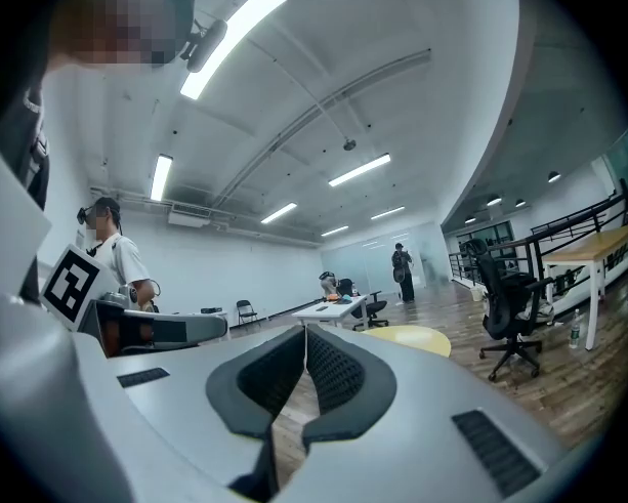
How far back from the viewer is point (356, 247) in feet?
21.734

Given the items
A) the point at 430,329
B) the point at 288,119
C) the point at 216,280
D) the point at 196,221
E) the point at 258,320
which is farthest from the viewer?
the point at 258,320

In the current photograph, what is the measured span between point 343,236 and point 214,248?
5.233 meters

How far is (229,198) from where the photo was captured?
3815mm

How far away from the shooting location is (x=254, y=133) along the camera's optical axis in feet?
6.724

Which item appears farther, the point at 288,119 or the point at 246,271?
the point at 246,271

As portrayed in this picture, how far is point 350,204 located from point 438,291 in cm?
431.9

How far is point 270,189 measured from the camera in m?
3.962

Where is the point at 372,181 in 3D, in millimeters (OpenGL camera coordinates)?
(1853, 2185, -4486)

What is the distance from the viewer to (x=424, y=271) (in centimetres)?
511.3

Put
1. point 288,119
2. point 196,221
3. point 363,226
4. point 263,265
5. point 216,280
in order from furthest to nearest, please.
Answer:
point 363,226 > point 263,265 > point 216,280 > point 196,221 > point 288,119

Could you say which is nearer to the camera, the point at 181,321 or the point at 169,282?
the point at 181,321

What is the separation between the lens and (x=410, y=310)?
3.121 meters

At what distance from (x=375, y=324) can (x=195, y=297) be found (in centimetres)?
418.0

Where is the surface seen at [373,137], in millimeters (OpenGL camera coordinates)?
(1283, 2401, -2740)

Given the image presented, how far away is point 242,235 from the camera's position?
4.802 m

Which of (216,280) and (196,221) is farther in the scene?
(216,280)

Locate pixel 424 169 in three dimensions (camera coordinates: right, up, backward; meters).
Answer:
(3.417, 2.487, -3.869)

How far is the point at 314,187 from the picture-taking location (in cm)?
435.6

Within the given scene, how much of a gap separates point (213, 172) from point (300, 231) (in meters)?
4.428

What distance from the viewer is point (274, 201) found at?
4602mm

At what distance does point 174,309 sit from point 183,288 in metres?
0.577

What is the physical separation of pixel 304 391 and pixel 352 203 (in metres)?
5.889
